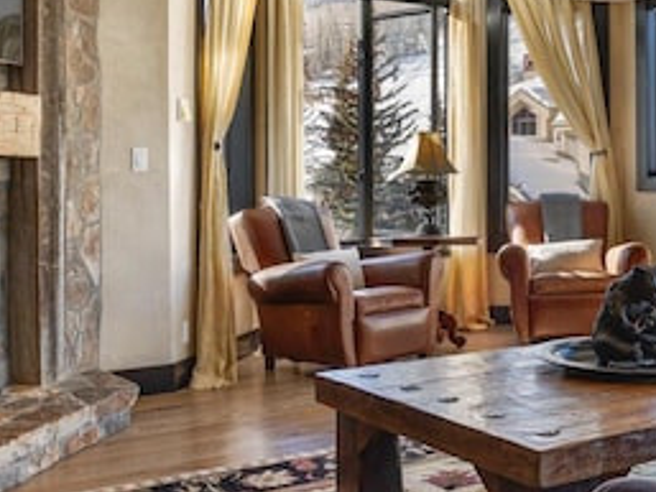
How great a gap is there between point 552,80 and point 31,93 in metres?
3.60

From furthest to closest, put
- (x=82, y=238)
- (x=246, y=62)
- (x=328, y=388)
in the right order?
(x=246, y=62), (x=82, y=238), (x=328, y=388)

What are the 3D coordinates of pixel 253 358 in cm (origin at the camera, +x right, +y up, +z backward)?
(-41, -64, -586)

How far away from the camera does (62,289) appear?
4448 millimetres

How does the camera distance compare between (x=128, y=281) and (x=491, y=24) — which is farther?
(x=491, y=24)

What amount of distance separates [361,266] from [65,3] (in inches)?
79.7

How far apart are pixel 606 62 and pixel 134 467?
4.52m

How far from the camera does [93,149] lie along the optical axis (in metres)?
4.69

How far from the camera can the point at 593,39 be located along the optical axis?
260 inches

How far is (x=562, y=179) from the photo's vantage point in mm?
6853

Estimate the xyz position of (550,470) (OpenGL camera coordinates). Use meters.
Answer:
(0.46, -0.46, -2.02)

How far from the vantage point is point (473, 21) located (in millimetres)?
6452

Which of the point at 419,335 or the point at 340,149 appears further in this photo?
the point at 340,149

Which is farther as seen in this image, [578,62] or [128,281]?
[578,62]

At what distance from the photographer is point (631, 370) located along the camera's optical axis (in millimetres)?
2650

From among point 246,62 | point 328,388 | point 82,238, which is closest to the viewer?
point 328,388

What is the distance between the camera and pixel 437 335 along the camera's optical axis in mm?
5601

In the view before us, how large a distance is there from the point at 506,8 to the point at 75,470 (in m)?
4.23

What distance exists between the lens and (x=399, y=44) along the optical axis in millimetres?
6456

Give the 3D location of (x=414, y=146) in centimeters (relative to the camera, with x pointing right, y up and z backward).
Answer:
(54, 61, -598)

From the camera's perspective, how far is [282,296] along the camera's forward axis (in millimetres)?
5090

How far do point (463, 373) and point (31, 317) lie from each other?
2.16 m

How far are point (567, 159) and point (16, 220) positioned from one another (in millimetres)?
3944
